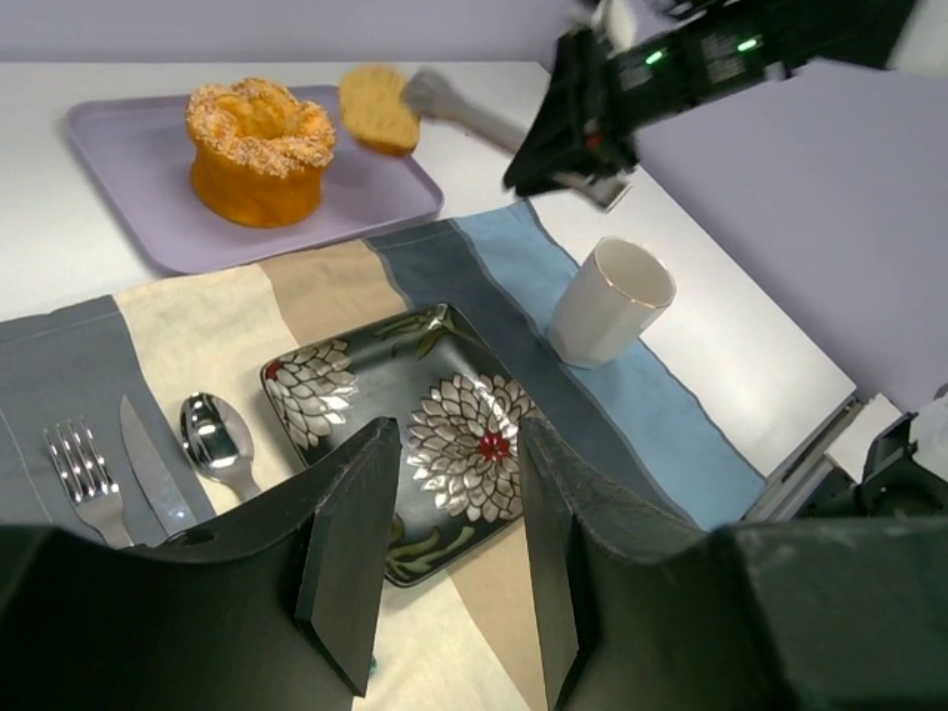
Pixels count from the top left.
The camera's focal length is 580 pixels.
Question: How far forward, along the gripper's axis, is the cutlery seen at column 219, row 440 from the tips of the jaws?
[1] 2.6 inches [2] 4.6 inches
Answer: [2]

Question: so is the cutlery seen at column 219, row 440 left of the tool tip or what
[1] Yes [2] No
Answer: [1]

